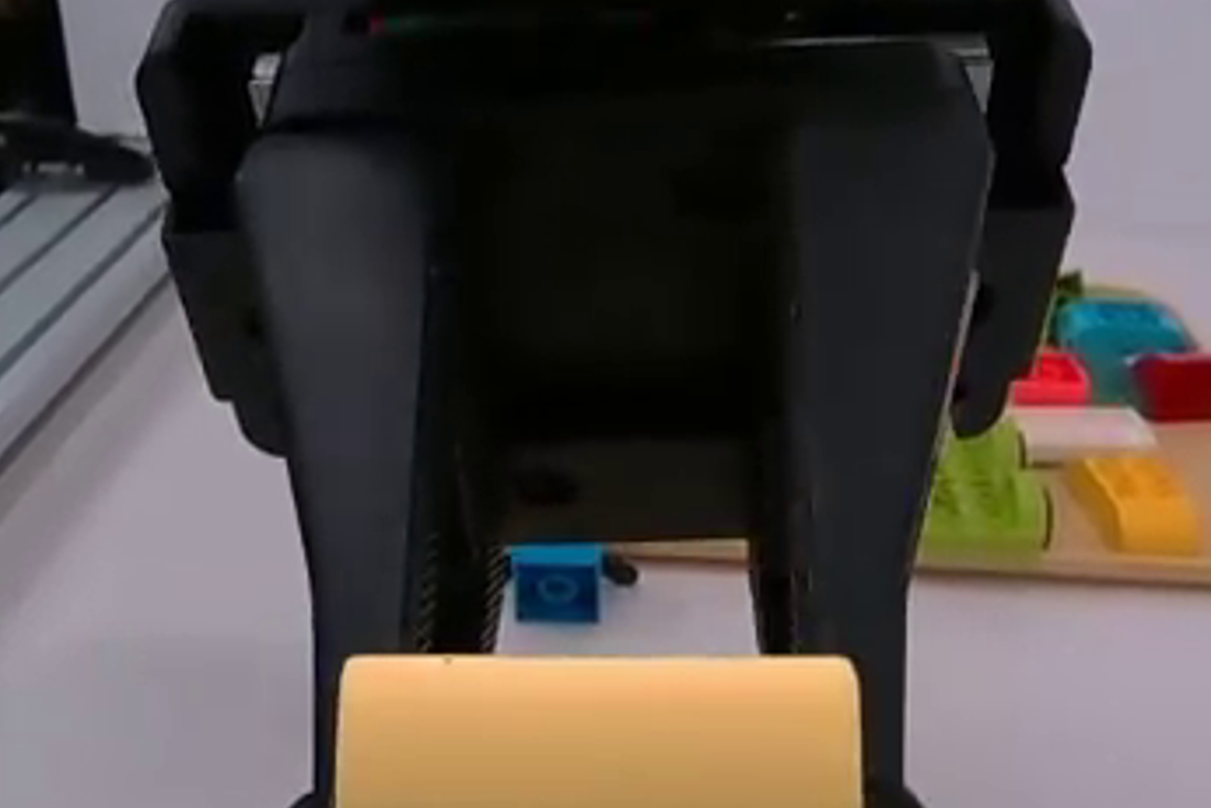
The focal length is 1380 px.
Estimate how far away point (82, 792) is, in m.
0.428
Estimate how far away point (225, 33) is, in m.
0.147
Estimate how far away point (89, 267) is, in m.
0.714
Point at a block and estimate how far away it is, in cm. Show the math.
Pixel: (1142, 512)
Edge pixels: (1086, 507), (1195, 507)
Apparent size = 1195 − 1086 = 109 px
Actual size ≈ 4.1 cm
Depth = focal length × actual size ÷ apparent size = 1380 × 4.1 ÷ 109 = 51.9 cm
